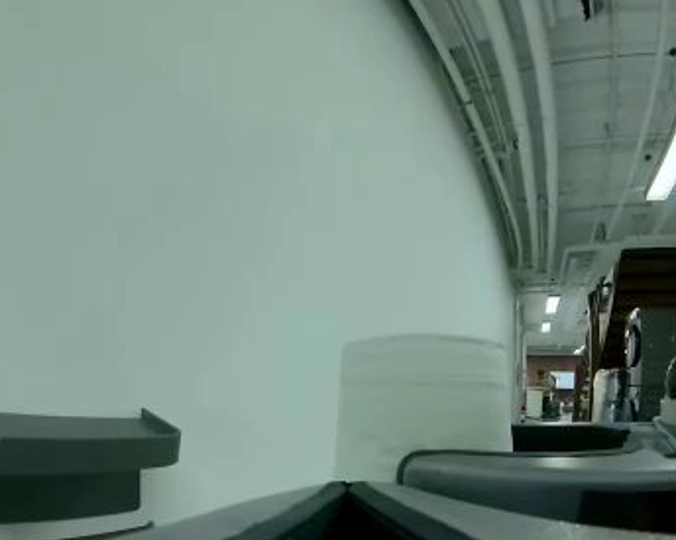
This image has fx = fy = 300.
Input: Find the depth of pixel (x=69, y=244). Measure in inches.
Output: Estimated at 7.6 in.
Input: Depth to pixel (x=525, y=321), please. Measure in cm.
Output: 414.8 cm, roughly.
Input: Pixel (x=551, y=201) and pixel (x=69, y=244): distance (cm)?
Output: About 266.9 cm.
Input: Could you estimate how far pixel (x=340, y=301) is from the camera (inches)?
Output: Somewhere near 18.5 in.
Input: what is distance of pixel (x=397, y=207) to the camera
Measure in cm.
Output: Its depth is about 70.4 cm.
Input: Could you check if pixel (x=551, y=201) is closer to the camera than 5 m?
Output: yes
